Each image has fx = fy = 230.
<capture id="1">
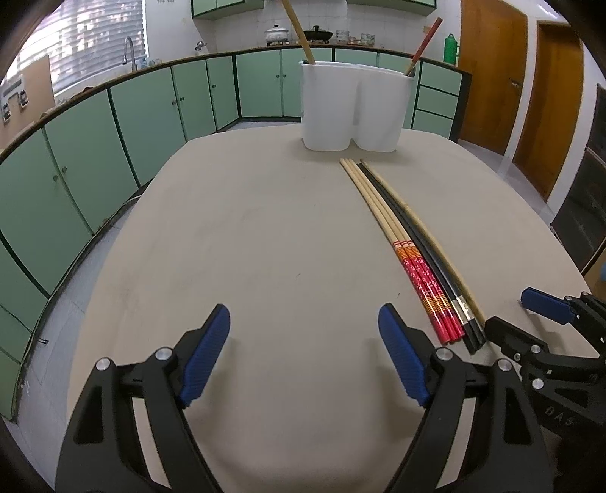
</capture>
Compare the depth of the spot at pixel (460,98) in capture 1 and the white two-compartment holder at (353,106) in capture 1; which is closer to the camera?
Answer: white two-compartment holder at (353,106) in capture 1
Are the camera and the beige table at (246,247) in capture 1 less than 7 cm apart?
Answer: No
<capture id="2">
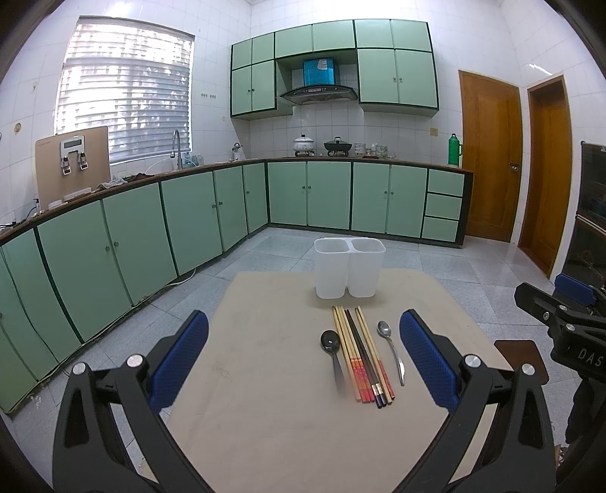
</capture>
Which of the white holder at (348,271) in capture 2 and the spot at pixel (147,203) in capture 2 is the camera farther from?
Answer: spot at pixel (147,203) in capture 2
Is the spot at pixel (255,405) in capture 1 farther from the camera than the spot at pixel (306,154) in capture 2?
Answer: No
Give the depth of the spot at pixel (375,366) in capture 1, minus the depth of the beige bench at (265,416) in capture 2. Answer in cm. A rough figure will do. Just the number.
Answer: -14
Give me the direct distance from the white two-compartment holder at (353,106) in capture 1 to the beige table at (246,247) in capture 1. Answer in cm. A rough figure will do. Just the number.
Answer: 22
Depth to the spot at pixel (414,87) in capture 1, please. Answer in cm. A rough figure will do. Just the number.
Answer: 143
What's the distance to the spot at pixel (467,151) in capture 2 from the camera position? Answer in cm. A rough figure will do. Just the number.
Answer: 202
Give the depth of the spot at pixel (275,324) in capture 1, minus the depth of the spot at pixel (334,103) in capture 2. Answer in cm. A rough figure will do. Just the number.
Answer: -225
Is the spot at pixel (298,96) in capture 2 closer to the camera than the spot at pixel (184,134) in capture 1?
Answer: No
